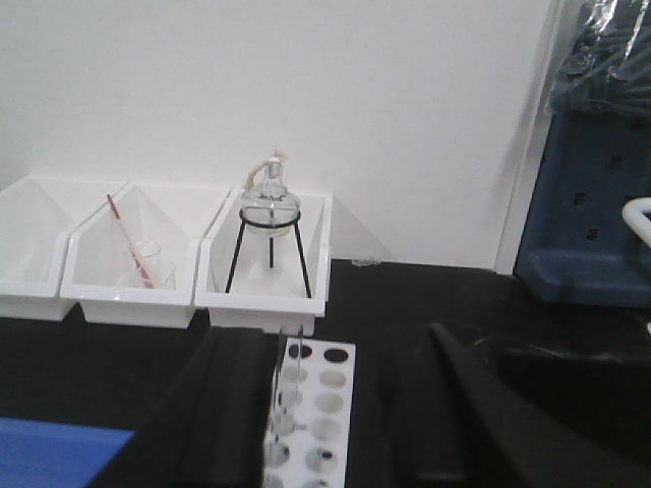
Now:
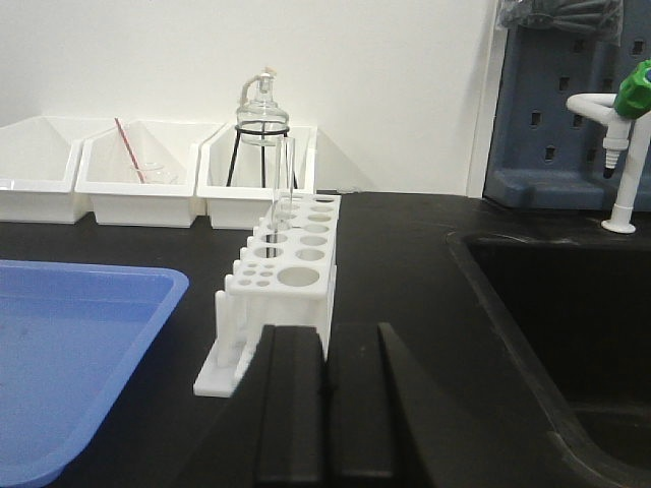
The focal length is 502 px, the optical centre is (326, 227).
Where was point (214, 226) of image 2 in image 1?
[213, 325]
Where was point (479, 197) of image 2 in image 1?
[509, 274]
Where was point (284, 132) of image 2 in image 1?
[295, 222]
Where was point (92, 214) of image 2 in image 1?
[80, 309]
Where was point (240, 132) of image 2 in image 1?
[245, 223]
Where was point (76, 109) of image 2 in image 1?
[68, 169]
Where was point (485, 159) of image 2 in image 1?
[519, 232]
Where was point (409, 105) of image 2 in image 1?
[436, 175]
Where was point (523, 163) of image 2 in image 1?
[561, 243]
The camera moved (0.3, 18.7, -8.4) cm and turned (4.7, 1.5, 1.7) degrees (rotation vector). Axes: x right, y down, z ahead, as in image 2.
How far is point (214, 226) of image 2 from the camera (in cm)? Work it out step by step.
In image 1: (213, 325)
Lens distortion: small
With the camera's turn undone = (213, 325) rotated by (-4.7, -1.5, -1.7) degrees = (200, 373)
Parallax in y = 373 - 226 = 147 px
Pixels from centre = 373 - 227 = 146 px
Depth = (focal length * move down - pixels from centre * move ahead) / parallax = (502 * 18.7 - 146 * (-8.4)) / 147 = (9387.4 - (-1226.4)) / 147 = 10613.8 / 147 = 72.2 cm
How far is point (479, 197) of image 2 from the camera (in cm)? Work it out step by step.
In image 1: (509, 274)
Lens distortion: small
With the camera's turn undone = (509, 274) rotated by (-4.7, -1.5, -1.7) degrees = (498, 310)
Parallax in y = 310 - 197 = 113 px
Pixels from centre = 310 - 227 = 83 px
Depth = (focal length * move down - pixels from centre * move ahead) / parallax = (502 * 18.7 - 83 * (-8.4)) / 113 = (9387.4 - (-697.2)) / 113 = 10084.6 / 113 = 89.2 cm
